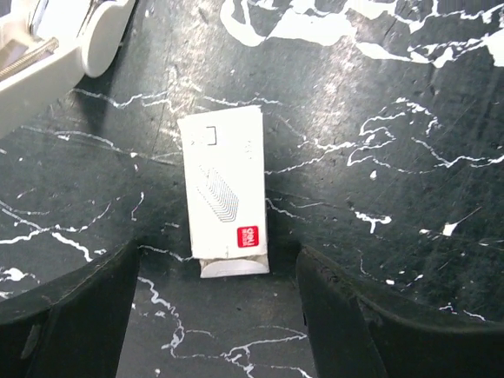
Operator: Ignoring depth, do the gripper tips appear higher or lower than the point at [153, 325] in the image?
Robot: higher
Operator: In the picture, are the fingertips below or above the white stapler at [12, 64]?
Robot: below
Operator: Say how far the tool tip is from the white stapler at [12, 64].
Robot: roughly 9.9 centimeters
